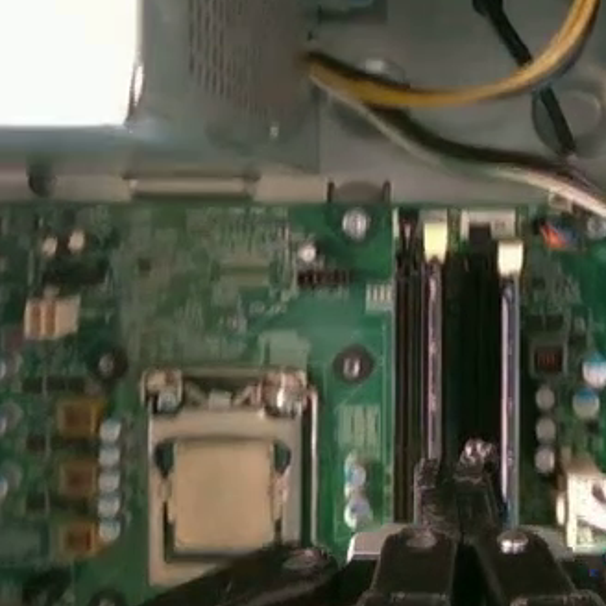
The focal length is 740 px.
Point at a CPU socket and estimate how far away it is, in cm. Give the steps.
Position in the image: (231, 449)
Opposite edges: (150, 478), (312, 471)
Apparent span = √((312 − 150)² + (478 − 471)²) = 162 px
Real span ≈ 4.9 cm
Distance from the camera = focal length × real span ÷ apparent span = 740 × 4.9 ÷ 162 = 22.4 cm
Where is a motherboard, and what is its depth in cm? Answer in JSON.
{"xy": [96, 399], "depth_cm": 22.1}
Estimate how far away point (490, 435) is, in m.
0.207
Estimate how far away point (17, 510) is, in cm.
22.4
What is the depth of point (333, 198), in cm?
23.3
